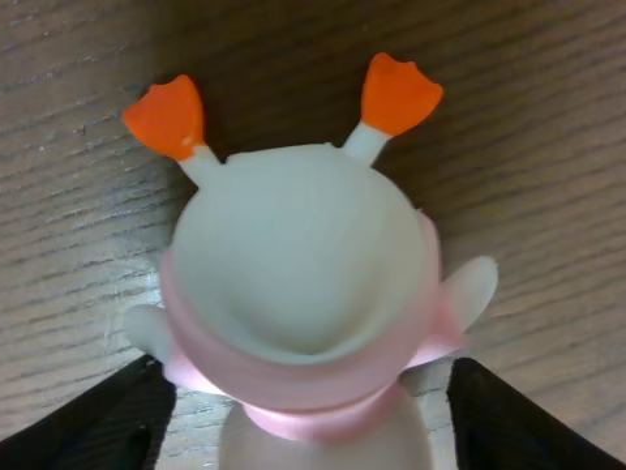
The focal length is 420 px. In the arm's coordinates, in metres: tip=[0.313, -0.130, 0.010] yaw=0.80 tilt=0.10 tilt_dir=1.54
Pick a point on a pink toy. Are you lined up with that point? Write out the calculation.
Pink toy: at (311, 306)
Spot straight below the gripper: (308, 388)
Offset right in the image ≈ 0.000 m
Offset up in the image ≈ 0.030 m
Image right, in the arm's axes = (cos(yaw), sin(yaw)) = (cos(0.80), sin(0.80)) = (0.697, 0.717)
Image up, in the arm's axes = (-sin(yaw), cos(yaw)) = (-0.717, 0.697)
Move = offset right · image right + offset up · image up = 0.000 · (0.697, 0.717) + 0.030 · (-0.717, 0.697) = (-0.022, 0.021) m
New position = tip + move = (0.313, -0.130) + (-0.022, 0.021) = (0.291, -0.109) m
Length of the move = √((-0.022)² + 0.021²) = 0.030 m
Lined up (within 0.02 m)? 0.030 ≥ 0.02, so no
